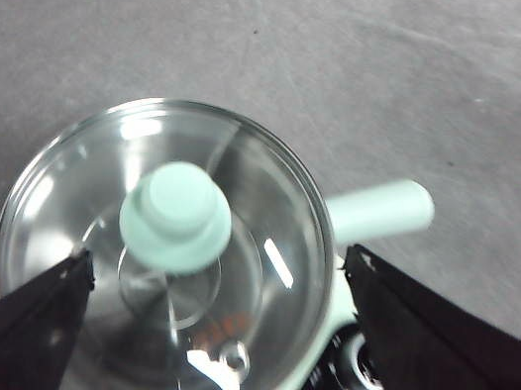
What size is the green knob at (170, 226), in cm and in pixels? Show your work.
Actual size ≈ 4.7 cm
Opposite edges: (134, 257), (218, 186)
Apparent size = sqrt((218 - 134)^2 + (257 - 186)^2) = 110 px
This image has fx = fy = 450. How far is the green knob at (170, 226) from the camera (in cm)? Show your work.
Distance = focal length * actual size / apparent size = 450 * 4.7 / 110 = 19.2 cm
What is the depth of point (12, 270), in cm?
20.1
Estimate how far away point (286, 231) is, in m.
0.235
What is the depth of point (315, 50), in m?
0.499
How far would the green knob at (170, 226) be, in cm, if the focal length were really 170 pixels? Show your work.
Distance = focal length * actual size / apparent size = 170 * 4.7 / 110 = 7.3 cm
